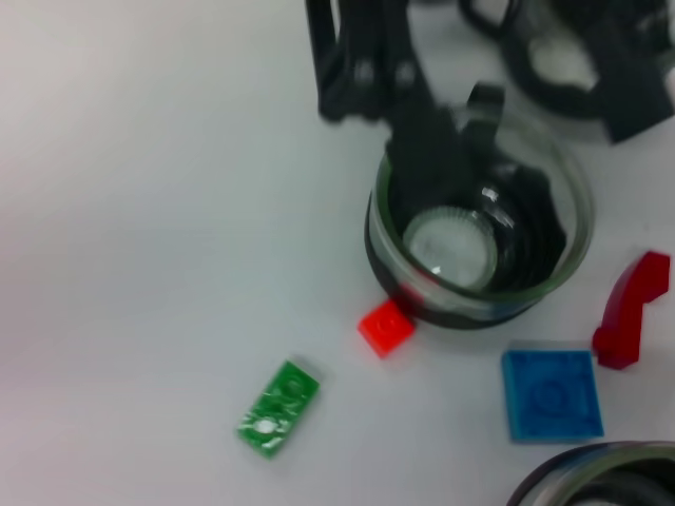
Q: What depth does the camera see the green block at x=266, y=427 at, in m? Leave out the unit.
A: 0.234
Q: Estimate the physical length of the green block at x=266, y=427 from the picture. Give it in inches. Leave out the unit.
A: 1.3
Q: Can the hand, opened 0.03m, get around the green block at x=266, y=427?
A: Yes.
